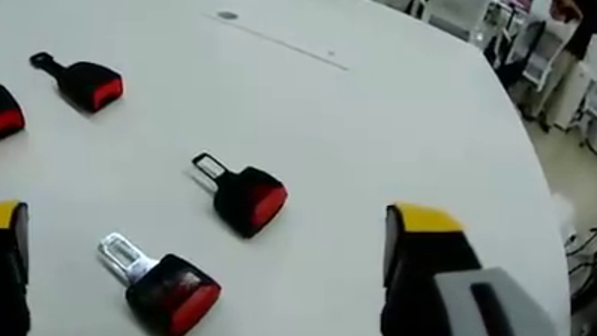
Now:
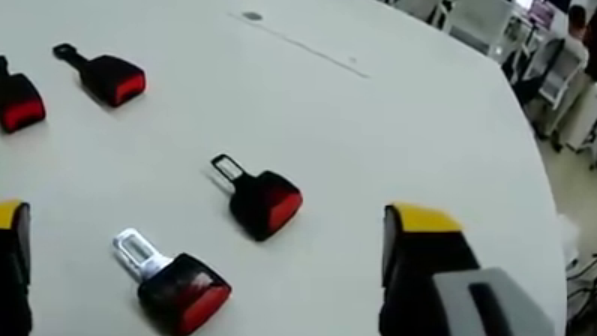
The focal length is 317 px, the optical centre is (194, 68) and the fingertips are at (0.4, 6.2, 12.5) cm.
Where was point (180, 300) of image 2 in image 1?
[169, 301]
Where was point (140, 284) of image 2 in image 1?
[128, 287]
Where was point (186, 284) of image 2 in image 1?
[174, 284]
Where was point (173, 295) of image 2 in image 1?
[160, 296]
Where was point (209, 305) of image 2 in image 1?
[199, 305]
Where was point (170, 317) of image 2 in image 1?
[160, 318]
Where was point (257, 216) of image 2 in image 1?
[241, 213]
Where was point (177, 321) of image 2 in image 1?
[168, 323]
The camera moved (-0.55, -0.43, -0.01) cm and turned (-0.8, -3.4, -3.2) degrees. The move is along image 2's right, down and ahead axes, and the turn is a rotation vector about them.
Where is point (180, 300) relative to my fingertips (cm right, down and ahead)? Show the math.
In image 1: (169, 301)
Lens distortion: too large to triangulate
Depth by eye ≈ 15.5 cm
Right of the camera ≈ -0.8 cm
Down from the camera ≈ 14.2 cm
From the fingertips = (right, down, depth) - fingertips = (-0.8, 14.2, 15.5) - (0.4, 6.2, 12.5) = (-1.2, 8.0, 3.0) cm
If I closed now, would that point be between the fingertips? no
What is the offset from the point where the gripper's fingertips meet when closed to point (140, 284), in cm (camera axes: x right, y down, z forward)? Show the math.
In image 1: (128, 287)
Lens distortion: too large to triangulate
Depth by eye ≈ 17.0 cm
Right of the camera ≈ -3.5 cm
Down from the camera ≈ 14.1 cm
From the fingertips = (right, down, depth) - fingertips = (-3.5, 14.1, 17.0) - (0.4, 6.2, 12.5) = (-3.9, 7.9, 4.5) cm
If I closed now, would that point be between the fingertips? no
